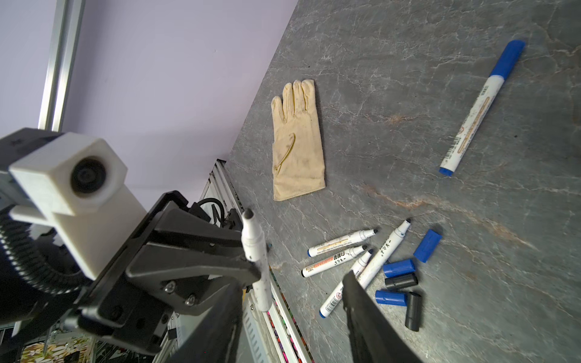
In this picture, the blue pen cap located at (402, 267) is positioned, with respect to the cream glove, to the right.
Best lateral move for the gripper to clear the black cap located at (414, 298): left.
The vertical direction in the image that takes the gripper toward the black cap located at (414, 298) is down.
